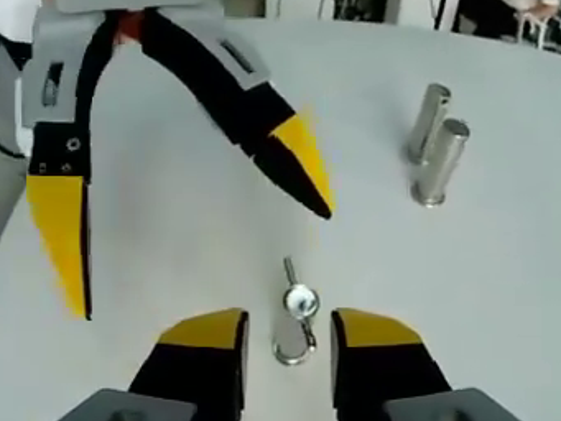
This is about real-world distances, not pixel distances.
Tell me how far it is between the point at <185, 272> and the point at <316, 188>.
~9.5cm

Which one is closer to the lens, the point at <86, 40> or the point at <250, 63>, in this image?
the point at <86, 40>

Need to know if the point at <305, 347> is further from the camera than the point at <502, 199>.
no

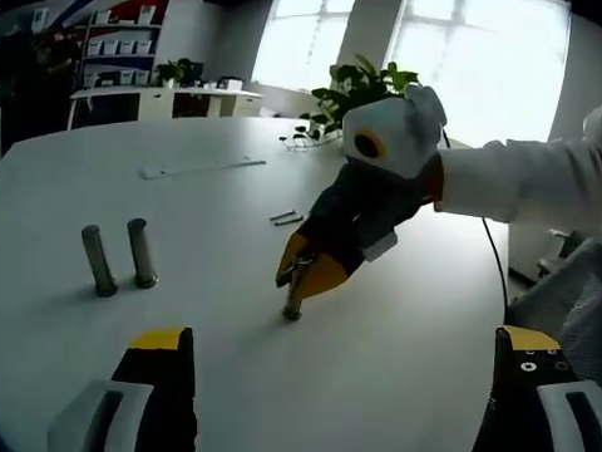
Tell me how far it is between the cotter pins at <289, 221> and the point at <401, 186>.
~21.5cm

Which one is closer to the lens, the cotter pins at <289, 221> or the point at <246, 15>, in this image?
the cotter pins at <289, 221>

Need to know if the point at <195, 353> is further from the camera than the point at <177, 276>.
no

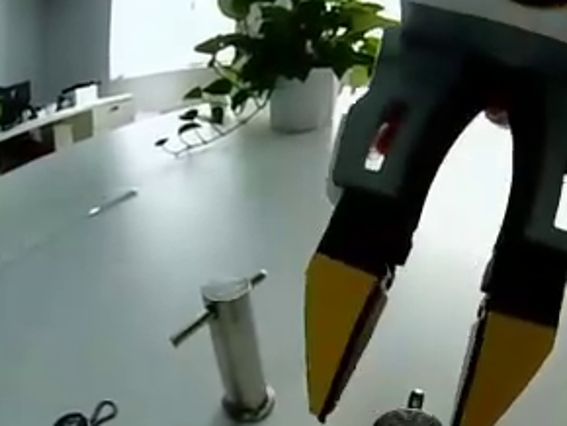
Tell me how far it is between the point at <458, 20> and the potted plant at <298, 34>.
~69.0cm

Which one is closer to the lens, the point at <116, 114> or the point at <474, 153>, in this image?
the point at <474, 153>

Need to know if the point at <370, 352> is further from the camera than the potted plant at <298, 34>.
no

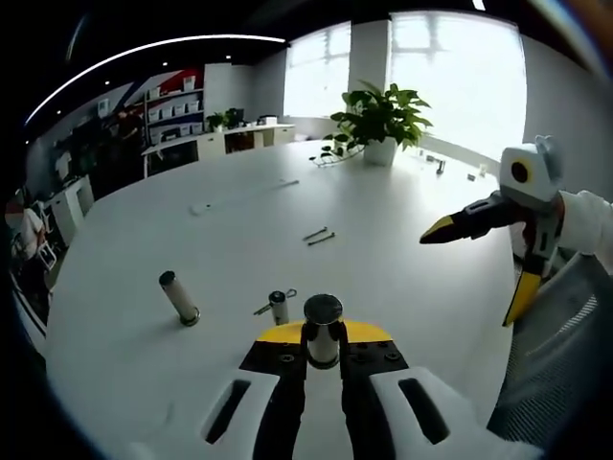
Tell me how far it is between the bare metal pin at <325, 329> and the point at <223, 247>.
~24.9cm

Which one is closer to the lens, the point at <204, 197> or the bare metal pin at <325, 329>, in this image?
the bare metal pin at <325, 329>

Need to know if the point at <355, 219> is further from the camera than the point at <223, 247>.
yes

